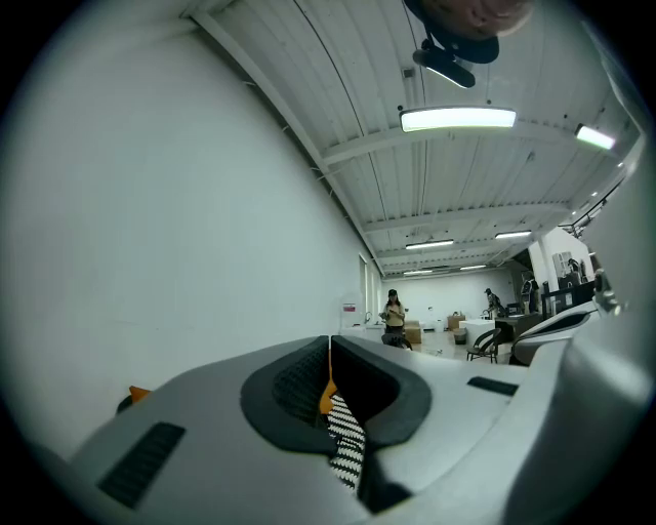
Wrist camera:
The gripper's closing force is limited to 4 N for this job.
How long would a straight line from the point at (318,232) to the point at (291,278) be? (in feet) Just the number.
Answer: 2.4
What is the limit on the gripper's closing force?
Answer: 4 N
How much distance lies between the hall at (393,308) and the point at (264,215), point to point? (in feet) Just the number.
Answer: 9.0
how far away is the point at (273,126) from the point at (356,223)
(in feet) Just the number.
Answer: 6.6
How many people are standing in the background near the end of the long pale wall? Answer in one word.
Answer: One
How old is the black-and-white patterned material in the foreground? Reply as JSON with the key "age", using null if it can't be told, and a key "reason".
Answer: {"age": null, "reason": "The photo does not show how old the material is."}
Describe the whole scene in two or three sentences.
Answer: A wide-angle view shows a bright indoor space with a plain pale wall and a white beamed ceiling fitted with rectangular lights. Smooth grey and white surfaces with black parts fill the foreground, along with a piece of black-and-white patterned material. Farther back, a person stands near some boxes, chairs and other furniture.
